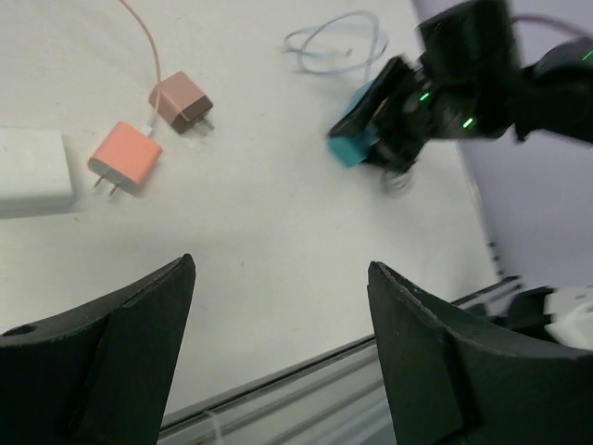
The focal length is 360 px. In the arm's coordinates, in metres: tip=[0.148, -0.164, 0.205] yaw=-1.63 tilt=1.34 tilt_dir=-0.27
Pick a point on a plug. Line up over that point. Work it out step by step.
Plug: at (124, 159)
Spot straight below the gripper: (129, 314)
Error right in the image ≈ -0.033 m
Error up in the image ≈ 0.116 m
Image right, in the arm's axes = (cos(yaw), sin(yaw)) = (cos(-1.63), sin(-1.63)) = (-0.059, -0.998)
Image up, in the arm's axes = (-sin(yaw), cos(yaw)) = (0.998, -0.059)
Move = error right × image right + error up × image up = -0.033 × (-0.059, -0.998) + 0.116 × (0.998, -0.059) = (0.118, 0.026) m
Target = tip + move = (0.148, -0.164) + (0.118, 0.026) = (0.266, -0.138) m
Length of the move = √(0.118² + 0.026²) = 0.121 m
Already lined up (within 0.02 m)? 0.121 ≥ 0.02, so no
